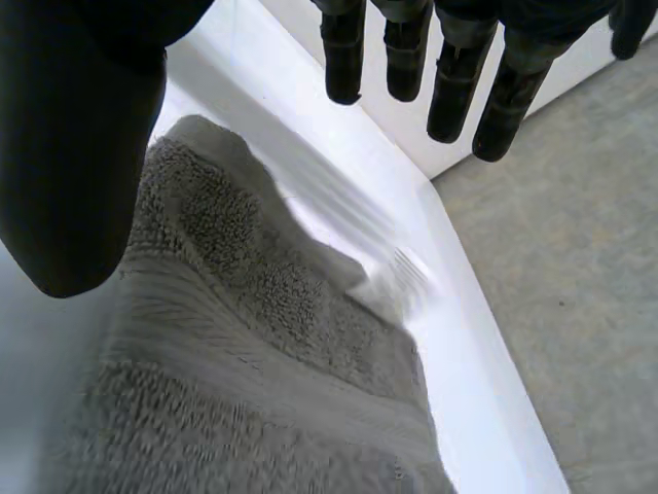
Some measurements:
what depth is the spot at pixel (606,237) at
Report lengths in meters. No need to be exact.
0.60
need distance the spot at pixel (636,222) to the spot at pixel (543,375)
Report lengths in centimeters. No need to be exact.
26
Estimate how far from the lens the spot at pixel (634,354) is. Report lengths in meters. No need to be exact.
0.52
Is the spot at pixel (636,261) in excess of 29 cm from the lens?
Yes.
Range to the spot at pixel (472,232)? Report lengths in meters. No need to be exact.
0.76
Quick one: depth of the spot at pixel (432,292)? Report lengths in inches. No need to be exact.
20
